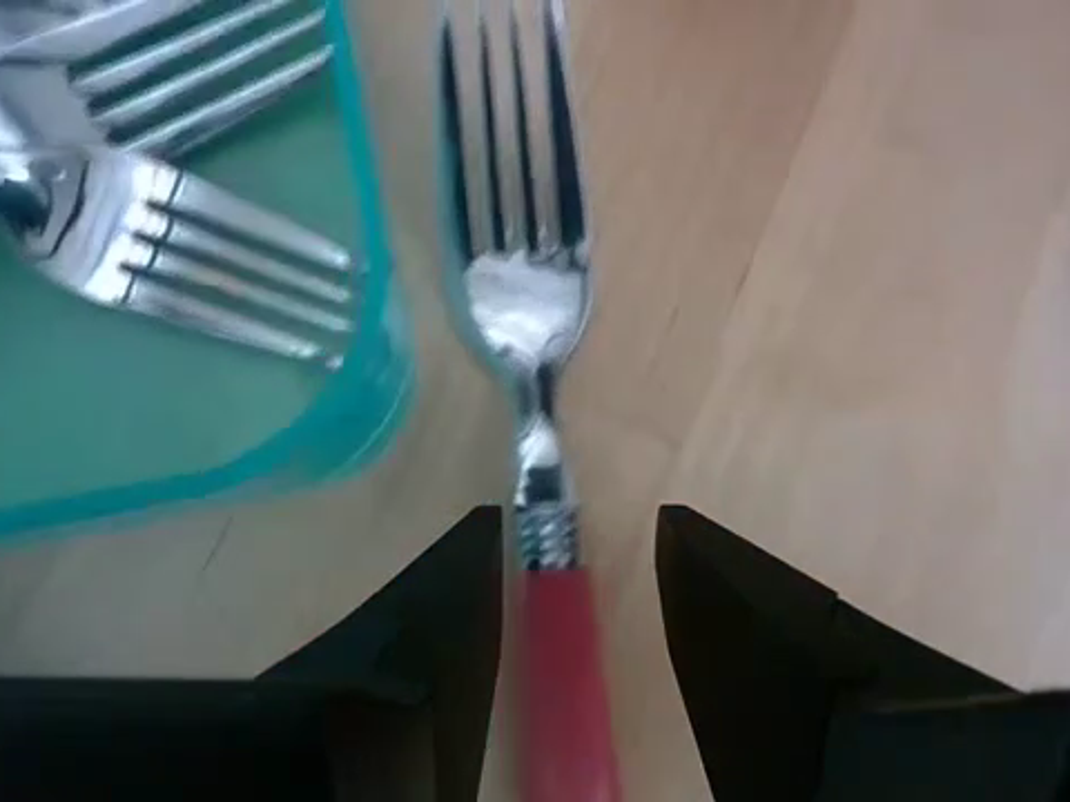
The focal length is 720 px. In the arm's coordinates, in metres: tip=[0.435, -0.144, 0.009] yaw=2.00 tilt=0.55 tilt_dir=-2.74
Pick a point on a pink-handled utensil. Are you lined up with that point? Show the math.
Pink-handled utensil: pixel (520, 281)
Where the gripper would land: (572, 535)
Gap right in the picture ≈ -0.008 m
Gap up in the picture ≈ 0.044 m
Picture right, in the arm's axes = (cos(yaw), sin(yaw)) = (cos(2.00), sin(2.00)) = (-0.416, 0.909)
Picture up, in the arm's axes = (-sin(yaw), cos(yaw)) = (-0.909, -0.416)
Move = gap right · picture right + gap up · picture up = -0.008 · (-0.416, 0.909) + 0.044 · (-0.909, -0.416) = (-0.037, -0.026) m
Target = tip + move = (0.435, -0.144) + (-0.037, -0.026) = (0.398, -0.170) m
Length of the move = √((-0.037)² + (-0.026)²) = 0.045 m
Lined up (within 0.02 m)? 0.045 ≥ 0.02, so no
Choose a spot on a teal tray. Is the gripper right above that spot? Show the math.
Teal tray: pixel (10, 411)
Where the gripper would land: (572, 535)
Gap right in the picture ≈ -0.100 m
Gap up in the picture ≈ 0.023 m
Picture right, in the arm's axes = (cos(yaw), sin(yaw)) = (cos(2.00), sin(2.00)) = (-0.416, 0.909)
Picture up, in the arm's axes = (-sin(yaw), cos(yaw)) = (-0.909, -0.416)
Move = gap right · picture right + gap up · picture up = -0.100 · (-0.416, 0.909) + 0.023 · (-0.909, -0.416) = (0.021, -0.100) m
Target = tip + move = (0.435, -0.144) + (0.021, -0.100) = (0.456, -0.244) m
Length of the move = √(0.021² + (-0.100)²) = 0.102 m
Lined up (within 0.02 m)? 0.102 ≥ 0.02, so no
